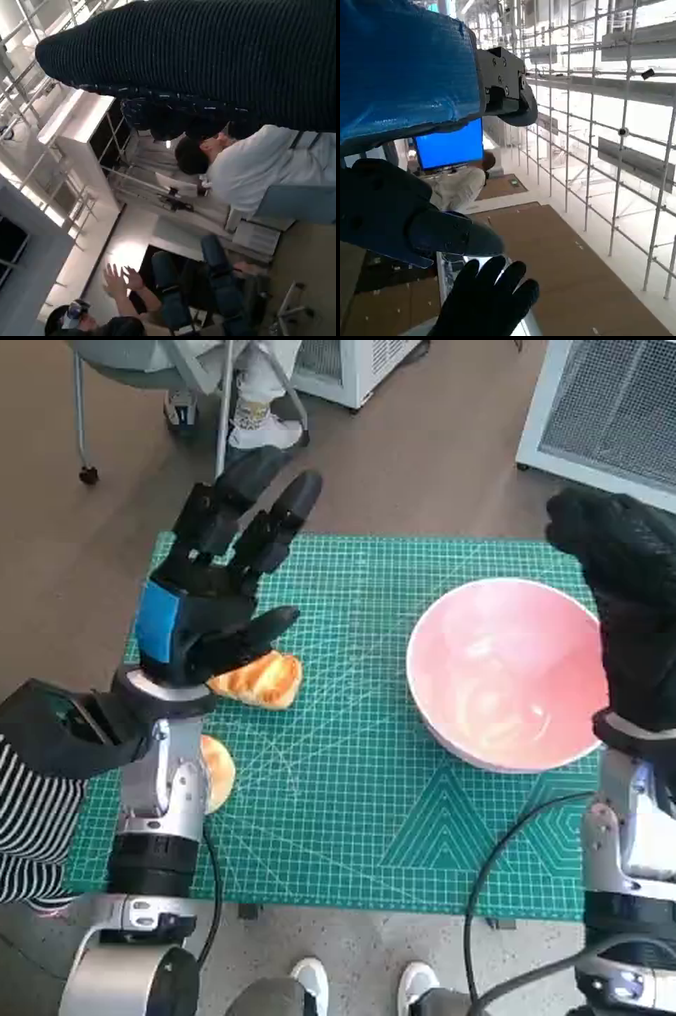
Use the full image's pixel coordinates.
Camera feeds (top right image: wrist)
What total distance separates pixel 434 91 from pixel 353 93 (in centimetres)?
1.5

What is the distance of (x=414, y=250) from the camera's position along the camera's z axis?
0.264 feet

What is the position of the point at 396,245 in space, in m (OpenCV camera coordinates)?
(-0.033, 0.023, 0.078)

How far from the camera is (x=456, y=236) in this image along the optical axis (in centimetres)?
9.0

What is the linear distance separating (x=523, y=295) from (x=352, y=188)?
0.263 meters

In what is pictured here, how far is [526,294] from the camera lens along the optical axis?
29.3cm

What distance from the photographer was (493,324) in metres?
0.269

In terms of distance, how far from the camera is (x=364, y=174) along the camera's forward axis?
76mm

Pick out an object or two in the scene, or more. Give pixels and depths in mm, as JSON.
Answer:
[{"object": "glove", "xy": [487, 297], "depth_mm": 288}]

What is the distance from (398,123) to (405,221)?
1.51 inches

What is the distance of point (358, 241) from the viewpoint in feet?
0.241

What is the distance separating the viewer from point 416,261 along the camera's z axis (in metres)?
0.082

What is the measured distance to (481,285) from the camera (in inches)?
11.62

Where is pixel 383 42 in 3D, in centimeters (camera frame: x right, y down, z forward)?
(-2.3, -2.3, 4.8)
